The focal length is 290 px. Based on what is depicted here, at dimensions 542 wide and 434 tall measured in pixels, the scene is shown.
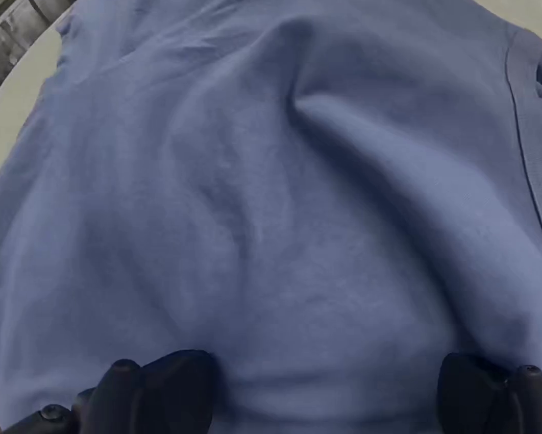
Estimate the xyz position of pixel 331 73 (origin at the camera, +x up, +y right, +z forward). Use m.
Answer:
(0.055, 0.021, 0.100)

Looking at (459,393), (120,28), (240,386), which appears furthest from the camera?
(120,28)

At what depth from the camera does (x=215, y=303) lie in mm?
97

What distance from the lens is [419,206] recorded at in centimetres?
8.1

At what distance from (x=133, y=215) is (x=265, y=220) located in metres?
0.050

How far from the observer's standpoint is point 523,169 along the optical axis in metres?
0.087

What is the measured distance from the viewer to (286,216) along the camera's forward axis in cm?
9.4

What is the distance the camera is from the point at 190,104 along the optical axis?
4.17 inches

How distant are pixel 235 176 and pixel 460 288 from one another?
0.083 metres

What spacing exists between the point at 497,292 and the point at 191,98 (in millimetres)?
129

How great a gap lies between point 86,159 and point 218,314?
8.9cm

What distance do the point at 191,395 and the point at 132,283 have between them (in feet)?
0.149

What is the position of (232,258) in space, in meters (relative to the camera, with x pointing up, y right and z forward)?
(-0.014, -0.013, 0.096)

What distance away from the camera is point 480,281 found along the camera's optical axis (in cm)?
7.2

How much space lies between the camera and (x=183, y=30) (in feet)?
0.384

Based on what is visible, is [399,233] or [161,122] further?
[161,122]

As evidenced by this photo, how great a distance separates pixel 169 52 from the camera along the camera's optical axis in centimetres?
11.3

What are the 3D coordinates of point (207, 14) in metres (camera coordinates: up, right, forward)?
(0.100, -0.036, 0.122)

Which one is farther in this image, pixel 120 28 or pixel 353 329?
pixel 120 28

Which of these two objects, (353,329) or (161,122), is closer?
(353,329)

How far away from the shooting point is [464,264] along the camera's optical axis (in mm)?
74

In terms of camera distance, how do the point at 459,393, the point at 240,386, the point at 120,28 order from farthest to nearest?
the point at 120,28, the point at 240,386, the point at 459,393

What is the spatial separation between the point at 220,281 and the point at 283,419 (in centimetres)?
5.3
